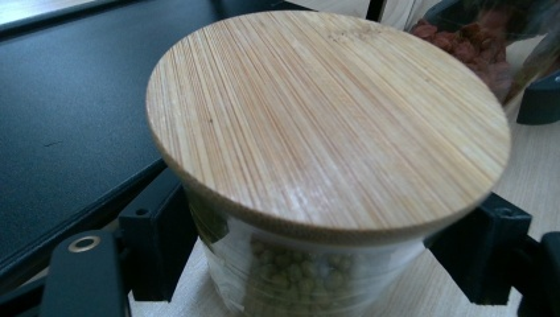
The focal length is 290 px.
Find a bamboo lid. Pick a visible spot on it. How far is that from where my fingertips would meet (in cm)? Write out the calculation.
Where the fingertips would meet: at (304, 177), depth ≈ 11.4 cm
Bamboo lid: at (328, 126), depth ≈ 5.4 cm
Ahead = object depth − fingertip depth = 5.4 − 11.4 = -6.0 cm
Right of the fingertips ≈ -0.1 cm
Down from the fingertips ≈ -1.4 cm
Total distance = √(ahead² + right² + down²) = √((-6.0)² + (-0.1)² + (-1.4)²) = 6.2 cm
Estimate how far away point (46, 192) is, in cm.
12.3
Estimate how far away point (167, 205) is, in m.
0.067
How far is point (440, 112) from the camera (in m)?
0.057
